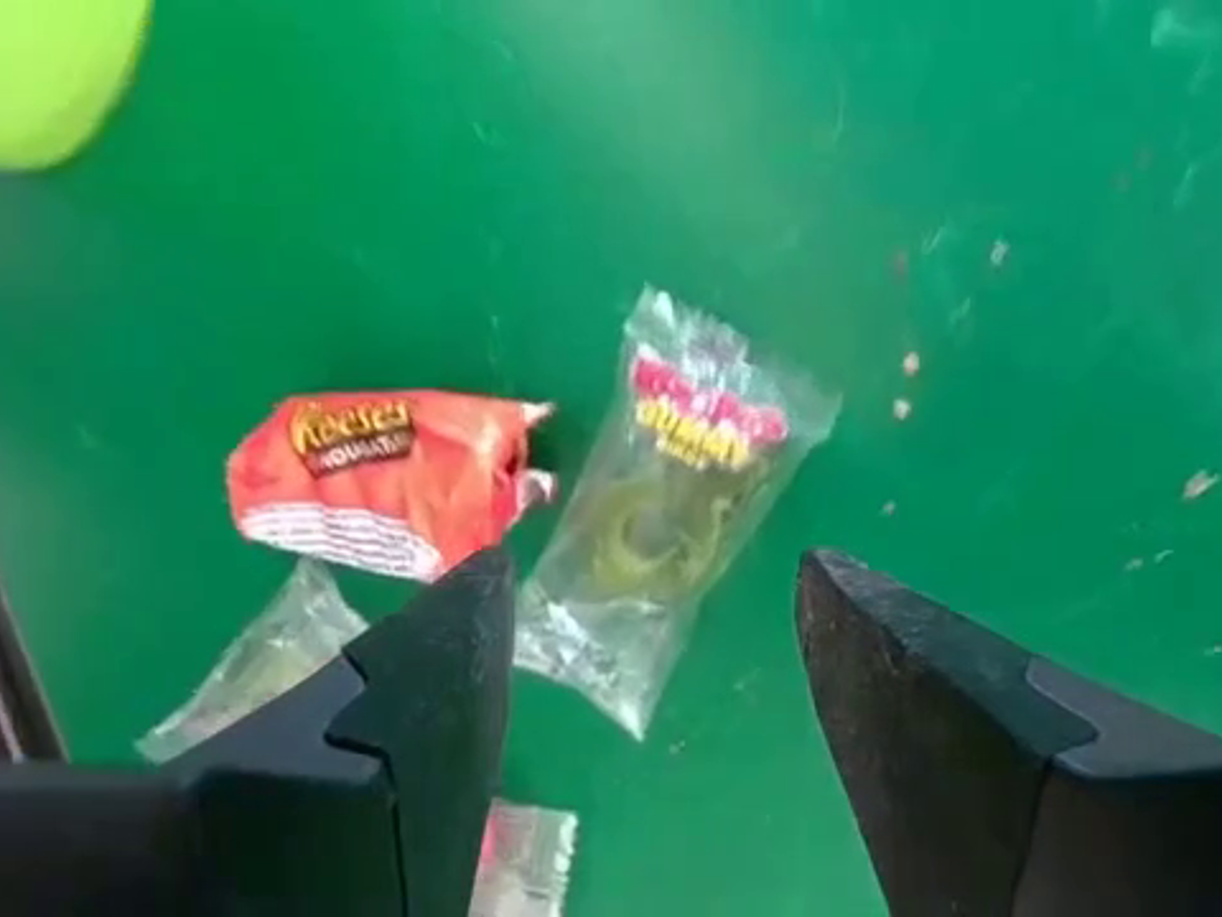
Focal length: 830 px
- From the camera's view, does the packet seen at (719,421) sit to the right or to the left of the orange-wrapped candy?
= right
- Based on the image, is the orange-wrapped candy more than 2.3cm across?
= yes
